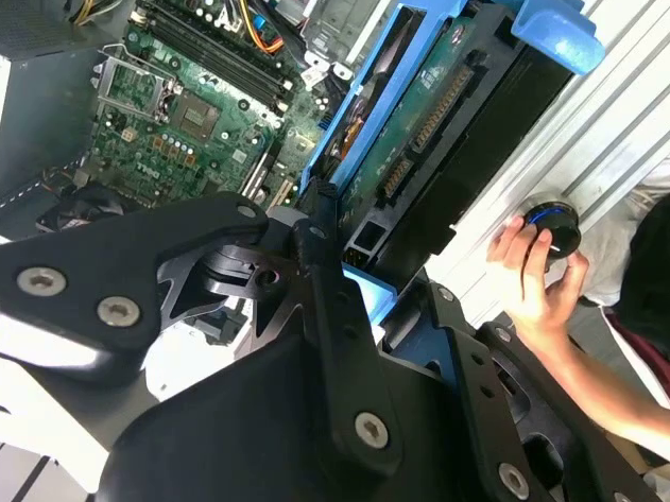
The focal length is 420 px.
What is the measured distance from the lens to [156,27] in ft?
1.256

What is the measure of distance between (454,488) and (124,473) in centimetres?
5.0

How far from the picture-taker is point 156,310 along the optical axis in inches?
2.78

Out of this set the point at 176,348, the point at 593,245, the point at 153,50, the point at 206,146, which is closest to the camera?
the point at 153,50

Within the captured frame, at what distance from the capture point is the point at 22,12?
0.341 meters

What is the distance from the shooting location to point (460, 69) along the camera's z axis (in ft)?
0.344

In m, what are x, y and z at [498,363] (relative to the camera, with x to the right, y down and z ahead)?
(0.043, 0.030, 0.112)

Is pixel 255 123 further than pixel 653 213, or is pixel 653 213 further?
pixel 653 213

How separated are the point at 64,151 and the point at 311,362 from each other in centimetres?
45.1

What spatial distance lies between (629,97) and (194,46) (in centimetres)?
43.2

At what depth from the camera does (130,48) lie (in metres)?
0.395

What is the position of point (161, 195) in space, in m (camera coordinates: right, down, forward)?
(-0.198, -0.063, 0.479)

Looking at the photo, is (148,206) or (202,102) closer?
(202,102)

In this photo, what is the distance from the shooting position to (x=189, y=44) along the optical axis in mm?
389

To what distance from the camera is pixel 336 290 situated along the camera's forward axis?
3.60 inches

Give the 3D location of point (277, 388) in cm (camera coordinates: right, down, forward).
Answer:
(-1.0, 2.3, 7.1)

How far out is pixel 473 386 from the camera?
8.5cm

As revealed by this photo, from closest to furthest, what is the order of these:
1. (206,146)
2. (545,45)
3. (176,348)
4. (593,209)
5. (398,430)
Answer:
(398,430)
(545,45)
(206,146)
(593,209)
(176,348)

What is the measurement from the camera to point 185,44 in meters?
0.389

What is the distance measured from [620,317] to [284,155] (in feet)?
2.449

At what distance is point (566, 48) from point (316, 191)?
83 mm

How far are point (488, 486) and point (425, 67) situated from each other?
107 mm
